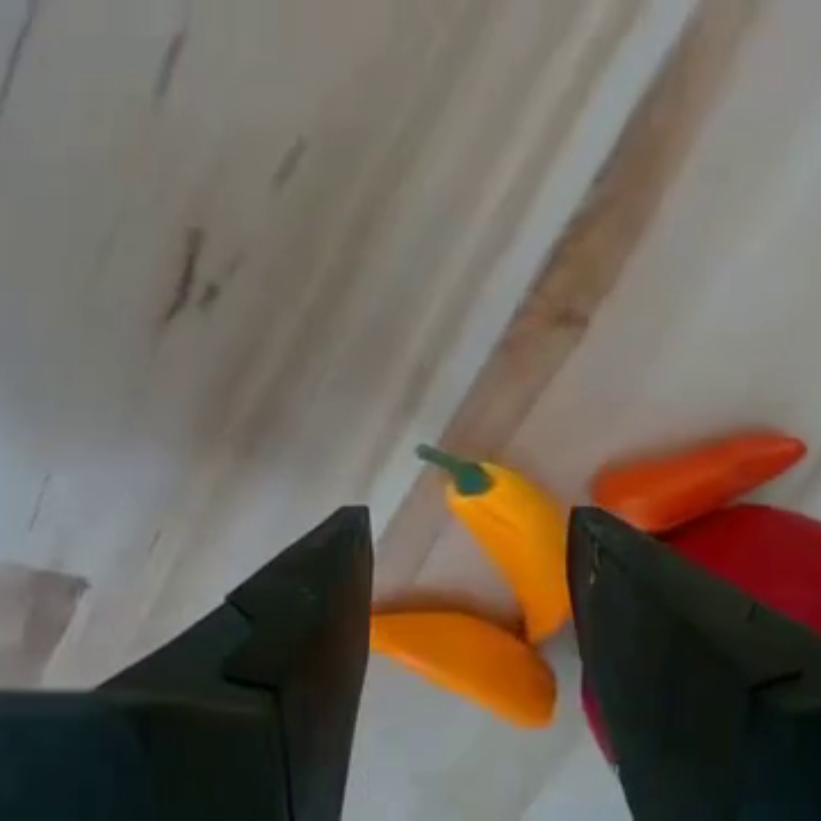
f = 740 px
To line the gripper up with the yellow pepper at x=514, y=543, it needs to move 0.8 cm right.
